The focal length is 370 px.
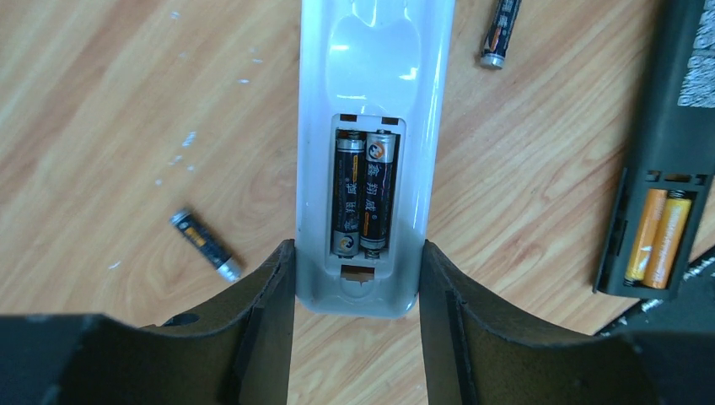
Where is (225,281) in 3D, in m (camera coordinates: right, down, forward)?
(-0.071, 0.039, 0.186)

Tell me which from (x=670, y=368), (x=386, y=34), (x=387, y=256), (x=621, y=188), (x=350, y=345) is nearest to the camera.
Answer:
(x=670, y=368)

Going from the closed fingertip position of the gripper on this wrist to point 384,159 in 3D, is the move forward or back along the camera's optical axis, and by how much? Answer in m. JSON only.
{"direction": "back", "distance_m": 0.027}

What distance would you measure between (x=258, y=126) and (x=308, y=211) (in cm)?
6.1

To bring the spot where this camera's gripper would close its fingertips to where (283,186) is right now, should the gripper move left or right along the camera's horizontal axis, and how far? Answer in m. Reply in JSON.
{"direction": "left", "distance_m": 0.037}

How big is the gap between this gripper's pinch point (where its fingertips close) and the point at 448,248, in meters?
0.052

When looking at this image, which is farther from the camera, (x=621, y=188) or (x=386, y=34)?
(x=621, y=188)

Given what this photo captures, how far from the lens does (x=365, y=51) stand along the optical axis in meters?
0.113

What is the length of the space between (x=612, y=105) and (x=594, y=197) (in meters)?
0.042

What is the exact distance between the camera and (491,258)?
178 mm

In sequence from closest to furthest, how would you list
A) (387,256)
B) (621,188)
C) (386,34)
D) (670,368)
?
(670,368) < (386,34) < (387,256) < (621,188)

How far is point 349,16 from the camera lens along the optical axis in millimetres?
111

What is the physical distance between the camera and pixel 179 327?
0.064 m

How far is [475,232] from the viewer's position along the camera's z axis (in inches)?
6.92

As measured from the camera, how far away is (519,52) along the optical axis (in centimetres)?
15.7

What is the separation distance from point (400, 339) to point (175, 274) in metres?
0.121

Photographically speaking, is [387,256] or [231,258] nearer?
[387,256]

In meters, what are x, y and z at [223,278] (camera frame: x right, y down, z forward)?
(-0.068, 0.035, 0.176)

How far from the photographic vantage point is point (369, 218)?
0.129 metres

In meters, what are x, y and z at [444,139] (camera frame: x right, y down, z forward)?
(0.037, -0.030, 0.166)

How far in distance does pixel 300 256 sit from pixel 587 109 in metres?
0.140

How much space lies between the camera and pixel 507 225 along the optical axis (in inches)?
6.86

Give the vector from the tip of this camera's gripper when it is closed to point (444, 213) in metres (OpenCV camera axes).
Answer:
(0.040, -0.014, 0.025)

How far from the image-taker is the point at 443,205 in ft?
0.568

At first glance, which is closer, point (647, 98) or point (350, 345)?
point (647, 98)

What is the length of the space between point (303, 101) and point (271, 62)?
0.174ft

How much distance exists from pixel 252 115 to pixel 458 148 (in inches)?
3.76
